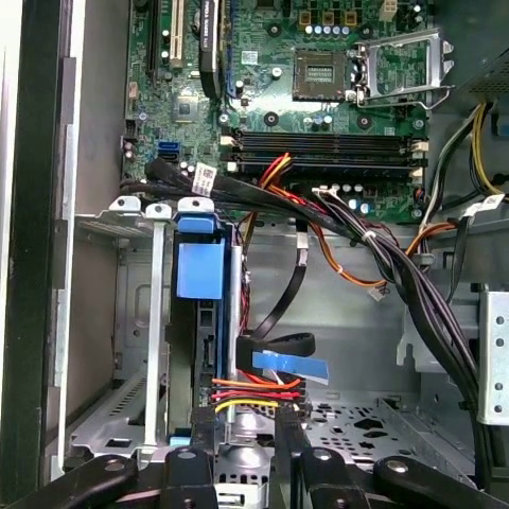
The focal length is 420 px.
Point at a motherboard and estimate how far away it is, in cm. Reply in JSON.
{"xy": [239, 84], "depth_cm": 33.5}
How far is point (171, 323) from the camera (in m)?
0.21
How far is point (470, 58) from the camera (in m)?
0.29
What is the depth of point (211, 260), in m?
0.20
